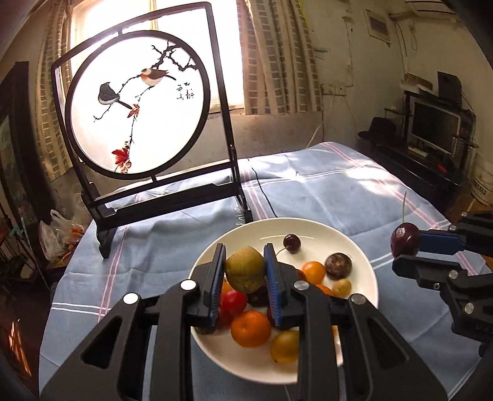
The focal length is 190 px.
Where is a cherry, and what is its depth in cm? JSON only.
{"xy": [292, 243], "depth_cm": 28.5}
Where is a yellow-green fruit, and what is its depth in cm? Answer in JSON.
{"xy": [245, 273], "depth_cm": 10.7}
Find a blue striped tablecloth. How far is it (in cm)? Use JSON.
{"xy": [339, 185], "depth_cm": 44.1}
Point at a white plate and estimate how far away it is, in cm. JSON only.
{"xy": [323, 230], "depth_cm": 28.9}
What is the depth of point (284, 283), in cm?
8.3
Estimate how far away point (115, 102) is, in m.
0.254
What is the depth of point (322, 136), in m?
1.067
